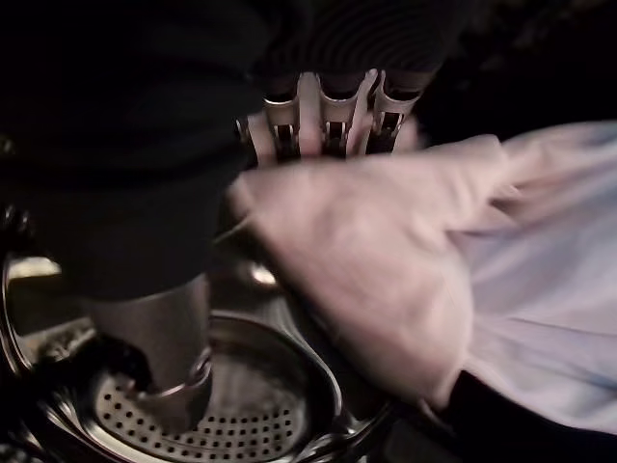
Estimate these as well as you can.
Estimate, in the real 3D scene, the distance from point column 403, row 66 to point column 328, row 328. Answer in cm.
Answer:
The real-world distance between point column 403, row 66 and point column 328, row 328 is approximately 9.8 cm.
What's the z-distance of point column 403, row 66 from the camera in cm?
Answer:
The photo places point column 403, row 66 at a depth of 6.6 cm.
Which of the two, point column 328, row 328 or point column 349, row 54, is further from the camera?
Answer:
Between point column 328, row 328 and point column 349, row 54, the one lying at greater depth is point column 328, row 328.
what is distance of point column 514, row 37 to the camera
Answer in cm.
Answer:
The distance between the camera and point column 514, row 37 comes out to 13.1 cm.
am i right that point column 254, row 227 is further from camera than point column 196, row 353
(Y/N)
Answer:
Y
